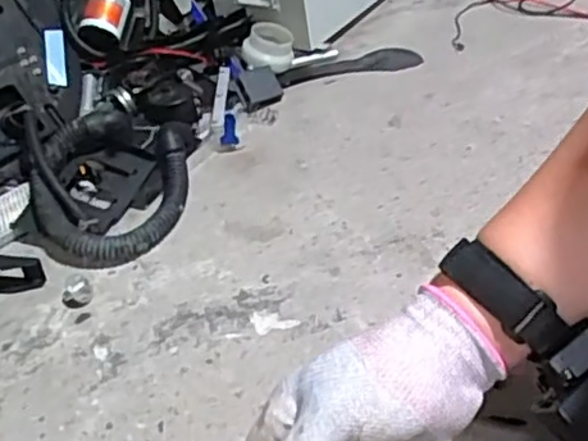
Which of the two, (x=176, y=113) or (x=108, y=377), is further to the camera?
(x=176, y=113)

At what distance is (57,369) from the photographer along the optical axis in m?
0.974

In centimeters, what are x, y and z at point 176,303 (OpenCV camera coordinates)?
(-15.7, 10.9, 102.8)

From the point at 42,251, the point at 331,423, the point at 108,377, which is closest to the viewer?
the point at 331,423

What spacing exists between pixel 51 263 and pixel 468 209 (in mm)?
612

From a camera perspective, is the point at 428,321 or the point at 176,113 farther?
the point at 176,113

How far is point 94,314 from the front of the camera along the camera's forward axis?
1.038 m

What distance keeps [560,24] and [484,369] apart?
49.86 inches

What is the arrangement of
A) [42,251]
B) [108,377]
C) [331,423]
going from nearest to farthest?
1. [331,423]
2. [108,377]
3. [42,251]

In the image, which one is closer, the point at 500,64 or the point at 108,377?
the point at 108,377

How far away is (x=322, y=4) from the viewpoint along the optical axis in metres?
1.439

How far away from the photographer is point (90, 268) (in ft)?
3.612

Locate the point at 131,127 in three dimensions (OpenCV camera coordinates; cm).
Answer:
(-26.0, -15.0, 121.8)

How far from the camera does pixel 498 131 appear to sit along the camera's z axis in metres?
1.242

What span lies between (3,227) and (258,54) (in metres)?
0.535

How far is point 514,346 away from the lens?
379 millimetres

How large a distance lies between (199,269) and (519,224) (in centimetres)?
74.2

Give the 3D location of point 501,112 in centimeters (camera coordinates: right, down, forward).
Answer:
(36.3, -18.9, 129.2)

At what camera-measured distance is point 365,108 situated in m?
1.337

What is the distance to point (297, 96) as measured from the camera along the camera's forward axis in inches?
54.41

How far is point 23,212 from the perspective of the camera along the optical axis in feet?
3.842

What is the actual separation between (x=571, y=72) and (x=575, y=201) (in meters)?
1.073
